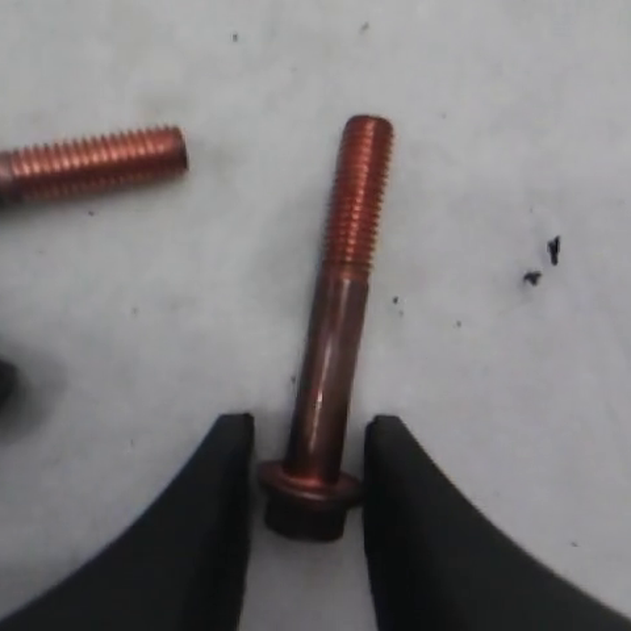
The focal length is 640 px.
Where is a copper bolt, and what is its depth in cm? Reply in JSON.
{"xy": [327, 356], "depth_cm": 10.6}
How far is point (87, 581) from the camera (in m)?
0.068
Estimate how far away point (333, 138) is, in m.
0.109
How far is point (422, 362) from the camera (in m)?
0.118
